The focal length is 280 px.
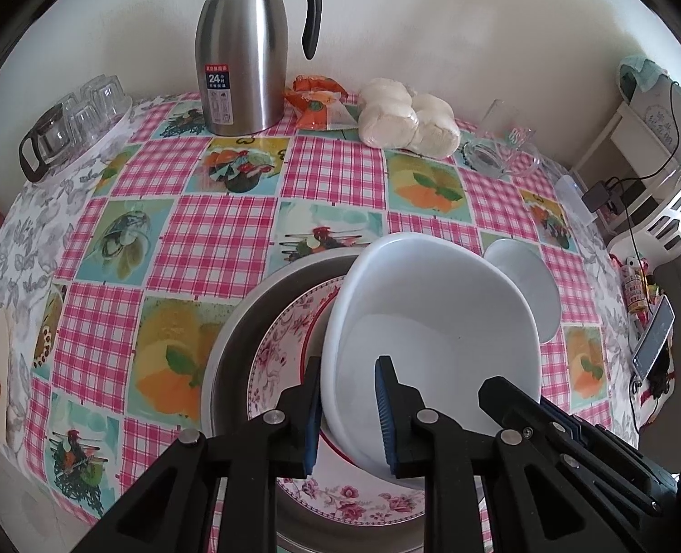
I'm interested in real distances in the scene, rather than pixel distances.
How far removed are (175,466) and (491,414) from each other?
12.5cm

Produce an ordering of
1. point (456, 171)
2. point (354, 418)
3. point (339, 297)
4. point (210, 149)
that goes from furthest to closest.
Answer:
point (456, 171) > point (210, 149) > point (354, 418) > point (339, 297)

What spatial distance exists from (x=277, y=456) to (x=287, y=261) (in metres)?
0.21

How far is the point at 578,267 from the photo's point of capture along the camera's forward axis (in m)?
0.34

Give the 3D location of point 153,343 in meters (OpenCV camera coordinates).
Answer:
(-0.171, 0.058, 0.207)

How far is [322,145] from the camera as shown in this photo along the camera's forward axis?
0.35m

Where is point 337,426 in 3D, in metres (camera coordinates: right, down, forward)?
(-0.001, 0.047, 0.078)

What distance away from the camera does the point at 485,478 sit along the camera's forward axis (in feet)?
0.18

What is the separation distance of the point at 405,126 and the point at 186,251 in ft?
1.00

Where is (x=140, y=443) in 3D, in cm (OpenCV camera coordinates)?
(-17.7, 14.2, 16.3)

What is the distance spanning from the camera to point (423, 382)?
0.488 ft

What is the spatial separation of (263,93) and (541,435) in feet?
1.40

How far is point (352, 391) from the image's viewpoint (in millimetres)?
133

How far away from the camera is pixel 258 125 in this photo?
34.4 centimetres

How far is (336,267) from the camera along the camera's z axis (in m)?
0.20

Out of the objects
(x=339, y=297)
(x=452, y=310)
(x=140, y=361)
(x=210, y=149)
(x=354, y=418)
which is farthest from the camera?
(x=210, y=149)

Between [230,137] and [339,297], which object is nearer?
[339,297]

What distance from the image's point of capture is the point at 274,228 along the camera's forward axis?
0.914ft

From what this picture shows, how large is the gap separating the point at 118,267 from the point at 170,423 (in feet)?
0.57

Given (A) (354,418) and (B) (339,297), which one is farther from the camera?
(A) (354,418)

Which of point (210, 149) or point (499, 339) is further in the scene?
point (210, 149)

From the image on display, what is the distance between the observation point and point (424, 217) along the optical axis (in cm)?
31.7

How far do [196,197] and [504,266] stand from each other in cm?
35.4
